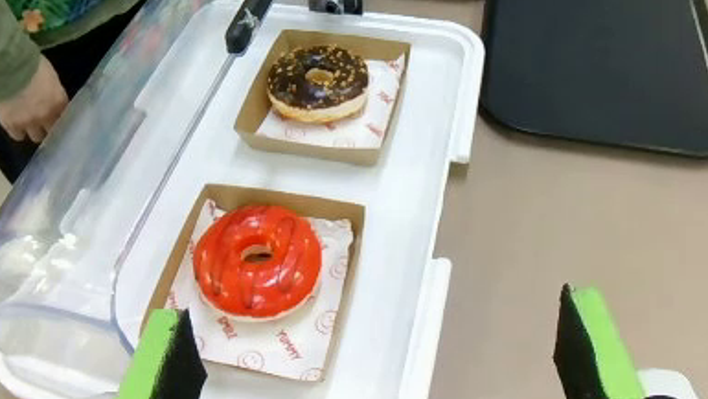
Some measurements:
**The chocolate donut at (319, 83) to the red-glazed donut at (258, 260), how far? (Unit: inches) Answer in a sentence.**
I'd say 7.4 inches.

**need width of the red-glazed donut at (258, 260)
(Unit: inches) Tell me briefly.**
Somewhere near 3.6 inches.

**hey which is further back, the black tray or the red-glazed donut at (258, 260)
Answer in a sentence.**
The black tray is further.

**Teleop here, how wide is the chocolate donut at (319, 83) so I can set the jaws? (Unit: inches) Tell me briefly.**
3.6 inches or so.

